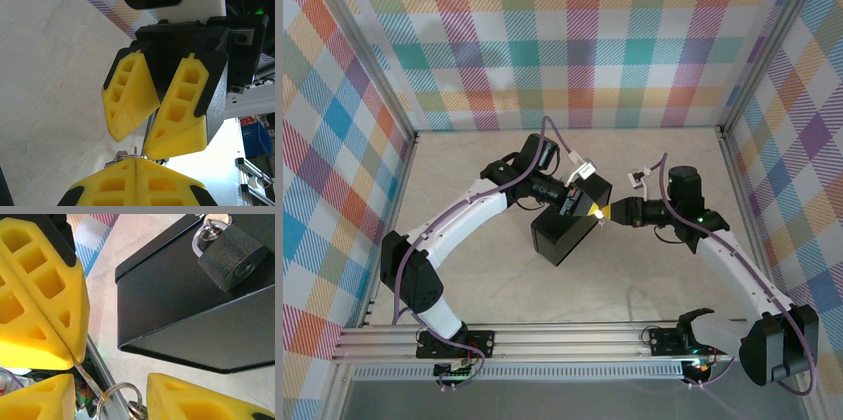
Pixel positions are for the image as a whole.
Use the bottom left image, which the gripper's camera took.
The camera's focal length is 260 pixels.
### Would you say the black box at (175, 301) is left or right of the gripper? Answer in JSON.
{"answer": "right"}

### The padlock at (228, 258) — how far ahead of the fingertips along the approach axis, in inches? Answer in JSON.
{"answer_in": 2.8}

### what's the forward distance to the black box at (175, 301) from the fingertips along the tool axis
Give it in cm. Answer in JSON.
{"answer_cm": 9.8}

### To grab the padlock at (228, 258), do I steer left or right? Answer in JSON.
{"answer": "right"}

